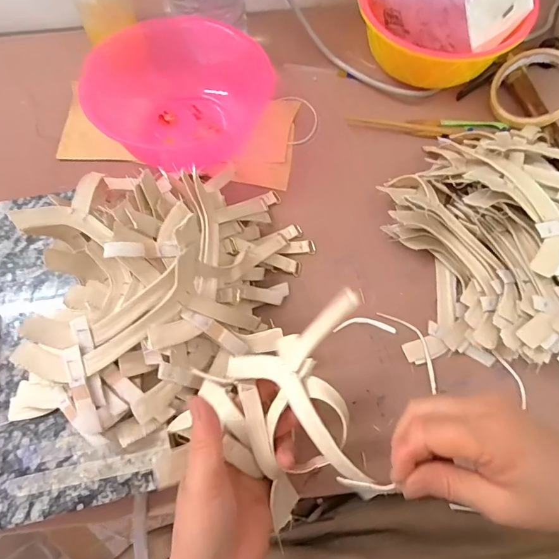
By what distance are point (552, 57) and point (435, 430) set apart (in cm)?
47.5

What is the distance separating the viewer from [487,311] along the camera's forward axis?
382 mm

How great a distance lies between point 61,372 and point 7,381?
9.4 centimetres

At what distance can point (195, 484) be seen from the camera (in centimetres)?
24.7

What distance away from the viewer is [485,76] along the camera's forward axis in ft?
1.64

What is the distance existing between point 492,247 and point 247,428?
29.2 centimetres

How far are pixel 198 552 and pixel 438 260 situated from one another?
0.34 m

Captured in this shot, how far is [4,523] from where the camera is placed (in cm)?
32.1

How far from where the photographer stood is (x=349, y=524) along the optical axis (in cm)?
38.0

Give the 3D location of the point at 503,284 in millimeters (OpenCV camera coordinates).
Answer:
(211, 5, 383)

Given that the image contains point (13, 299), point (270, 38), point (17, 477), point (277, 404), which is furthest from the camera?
point (270, 38)

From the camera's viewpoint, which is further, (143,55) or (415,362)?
(143,55)

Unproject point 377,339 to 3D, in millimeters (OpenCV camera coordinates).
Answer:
(98, 61, 407)

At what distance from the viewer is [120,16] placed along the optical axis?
48.4cm

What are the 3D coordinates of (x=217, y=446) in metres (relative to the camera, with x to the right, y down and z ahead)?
(-0.039, 0.106, 0.256)

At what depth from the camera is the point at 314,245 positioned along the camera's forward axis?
0.44 meters

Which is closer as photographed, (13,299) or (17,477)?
(17,477)

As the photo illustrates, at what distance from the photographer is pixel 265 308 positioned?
408 mm

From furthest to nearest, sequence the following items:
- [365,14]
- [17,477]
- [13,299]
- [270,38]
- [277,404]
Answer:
[270,38] > [365,14] > [13,299] > [17,477] > [277,404]

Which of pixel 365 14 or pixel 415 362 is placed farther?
pixel 365 14

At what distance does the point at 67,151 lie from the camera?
47.2 cm

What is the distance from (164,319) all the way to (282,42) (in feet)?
1.32

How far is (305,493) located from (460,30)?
1.569 ft
